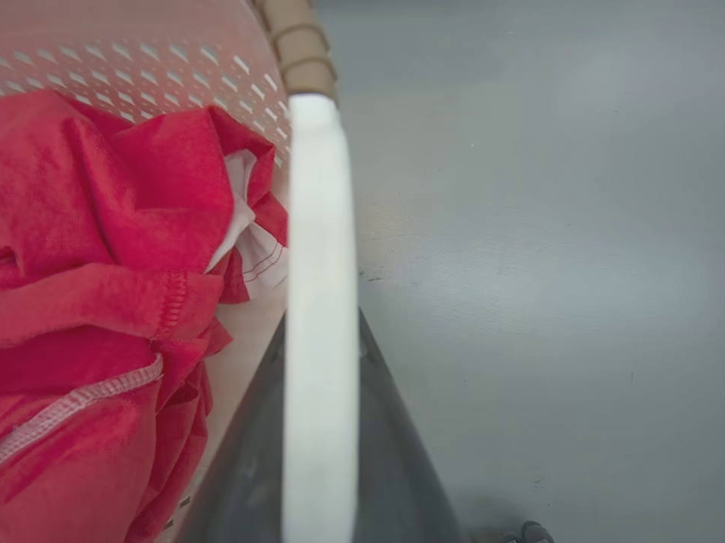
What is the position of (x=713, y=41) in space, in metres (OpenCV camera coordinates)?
(0.306, -0.201, 0.342)

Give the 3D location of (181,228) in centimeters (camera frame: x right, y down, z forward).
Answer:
(-6.5, -1.6, 13.2)

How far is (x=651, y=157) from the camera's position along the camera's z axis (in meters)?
0.331

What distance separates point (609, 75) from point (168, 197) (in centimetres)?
38.6

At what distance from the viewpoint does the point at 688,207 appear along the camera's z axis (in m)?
0.320

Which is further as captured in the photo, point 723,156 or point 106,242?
point 723,156

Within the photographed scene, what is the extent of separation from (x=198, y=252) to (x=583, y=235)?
0.315 meters

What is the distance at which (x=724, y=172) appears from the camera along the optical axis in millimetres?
320

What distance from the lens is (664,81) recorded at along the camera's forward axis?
346 mm

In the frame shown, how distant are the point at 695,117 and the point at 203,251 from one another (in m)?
0.418

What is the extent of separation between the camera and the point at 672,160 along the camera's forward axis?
328 mm

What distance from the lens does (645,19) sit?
355 mm

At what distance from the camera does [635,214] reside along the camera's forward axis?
325mm

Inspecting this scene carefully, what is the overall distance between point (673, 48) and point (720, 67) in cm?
4.2

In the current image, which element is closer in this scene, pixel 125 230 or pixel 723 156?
pixel 125 230

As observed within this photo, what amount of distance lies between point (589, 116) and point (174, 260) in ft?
1.201

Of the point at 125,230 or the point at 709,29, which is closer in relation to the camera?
the point at 125,230

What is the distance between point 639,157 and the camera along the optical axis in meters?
0.332

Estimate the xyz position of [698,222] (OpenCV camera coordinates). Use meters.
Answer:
(0.274, -0.040, 0.318)

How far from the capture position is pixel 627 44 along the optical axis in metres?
0.352
